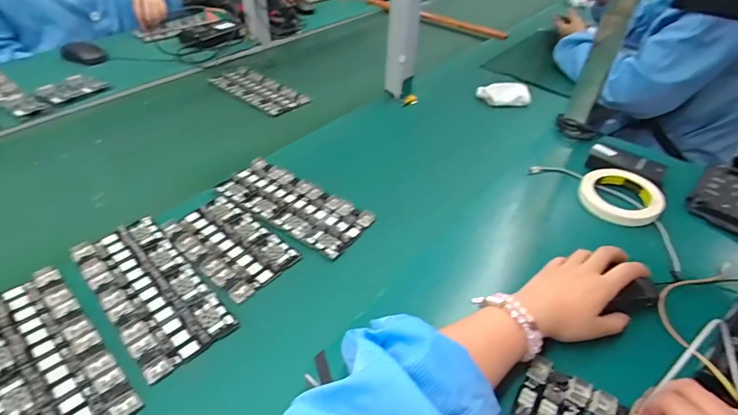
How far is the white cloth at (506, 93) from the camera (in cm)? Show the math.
Opposite edges: (475, 95), (530, 93)
True span ≈ 11.6 cm
Span in the image = sqrt((530 - 475)^2 + (95 - 93)^2) = 55 px
Focal length ≈ 420 px
Distance from the camera = focal length * true span / span in the image = 420 * 11.6 / 55 = 88.6 cm
